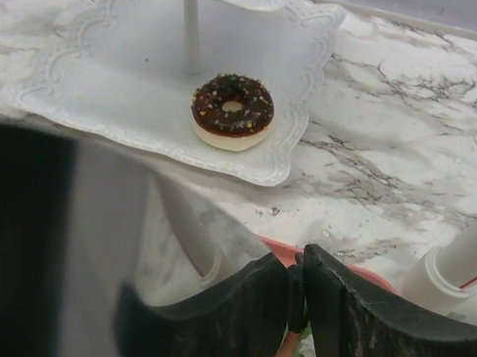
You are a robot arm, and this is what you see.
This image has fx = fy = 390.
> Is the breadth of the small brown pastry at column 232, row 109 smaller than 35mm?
No
